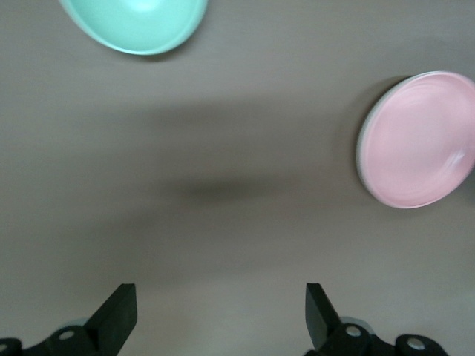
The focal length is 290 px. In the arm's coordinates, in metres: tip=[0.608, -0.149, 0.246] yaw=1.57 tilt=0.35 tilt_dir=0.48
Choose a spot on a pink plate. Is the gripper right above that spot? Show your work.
Pink plate: at (416, 152)
Spot straight below the gripper: (201, 157)
Gap right in the image ≈ 0.325 m
Gap up in the image ≈ -0.011 m
Image right, in the arm's axes = (cos(yaw), sin(yaw)) = (cos(1.57), sin(1.57)) = (0.001, 1.000)
Image up, in the arm's axes = (-sin(yaw), cos(yaw)) = (-1.000, 0.001)
Move = gap right × image right + gap up × image up = 0.325 × (0.001, 1.000) + (-0.011) × (-1.000, 0.001) = (0.011, 0.325) m
Target = tip + move = (0.608, -0.149) + (0.011, 0.325) = (0.619, 0.176) m
Distance to move = √(0.011² + 0.325²) = 0.325 m
Lined up (within 0.02 m)? 0.325 ≥ 0.02, so no
